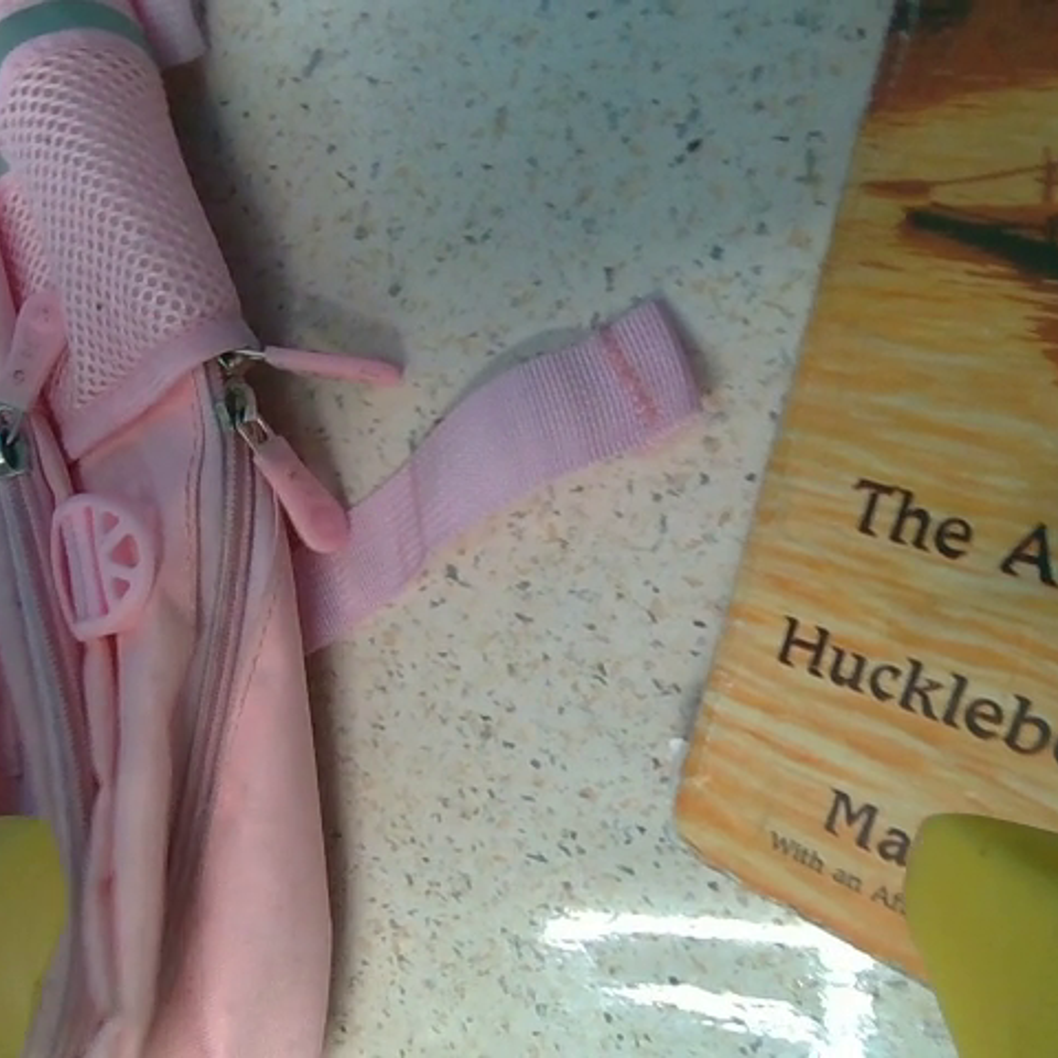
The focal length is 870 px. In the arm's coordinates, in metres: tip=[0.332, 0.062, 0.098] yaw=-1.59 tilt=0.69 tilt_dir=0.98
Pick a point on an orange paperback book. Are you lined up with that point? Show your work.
Orange paperback book: pixel (995, 441)
Where the gripper would land if it went straight down: (706, 702)
Offset right in the picture ~ 0.041 m
Offset up in the picture ~ 0.045 m
Picture right, in the arm's axes = (cos(yaw), sin(yaw)) = (cos(-1.59), sin(-1.59)) = (-0.019, -1.000)
Picture up, in the arm's axes = (-sin(yaw), cos(yaw)) = (1.000, -0.019)
Move = offset right * picture right + offset up * picture up = 0.041 * (-0.019, -1.000) + 0.045 * (1.000, -0.019) = (0.044, -0.042) m
Goal = tip + move = (0.332, 0.062) + (0.044, -0.042) = (0.376, 0.020) m
Length of the move = sqrt(0.044**2 + (-0.042)**2) = 0.061 m
Lined up (within 0.02 m)? 0.061 >= 0.02, so no
